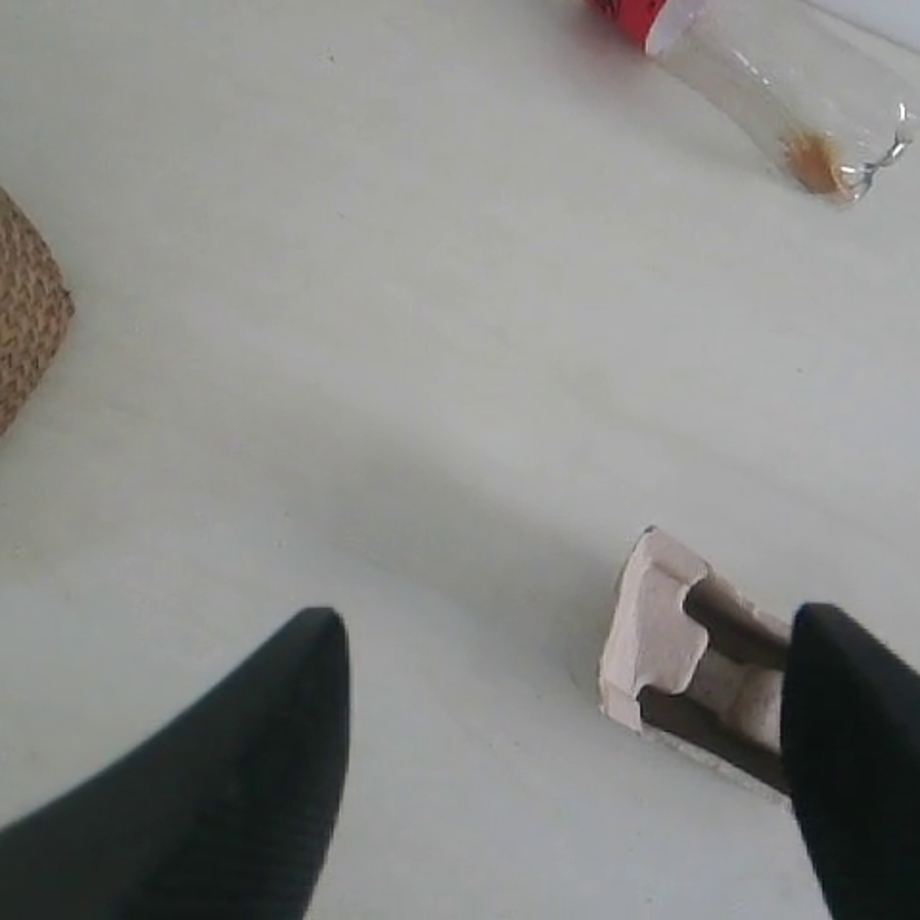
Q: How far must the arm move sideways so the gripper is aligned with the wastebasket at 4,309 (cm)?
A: It comes to 19.6 cm left.
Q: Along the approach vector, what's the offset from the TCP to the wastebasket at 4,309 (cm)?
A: The wastebasket at 4,309: 22.6 cm.
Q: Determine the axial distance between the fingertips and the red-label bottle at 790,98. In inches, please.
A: Approximately 15.2 in.
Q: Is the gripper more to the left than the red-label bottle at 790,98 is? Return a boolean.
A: True
